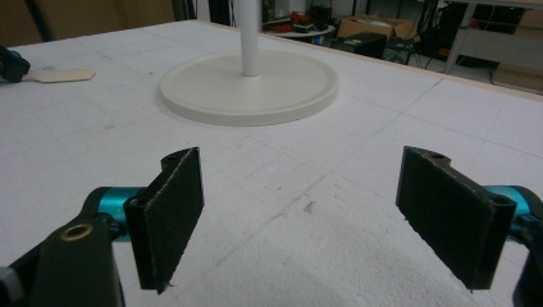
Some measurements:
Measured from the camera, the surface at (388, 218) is seven inches away.
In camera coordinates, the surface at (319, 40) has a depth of one hundred eleven inches.
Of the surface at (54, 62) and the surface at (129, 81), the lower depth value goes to the surface at (129, 81).
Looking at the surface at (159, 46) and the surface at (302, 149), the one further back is the surface at (159, 46).
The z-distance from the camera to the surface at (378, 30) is ninety-one inches.
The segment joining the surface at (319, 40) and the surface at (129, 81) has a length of one hundred nine inches.
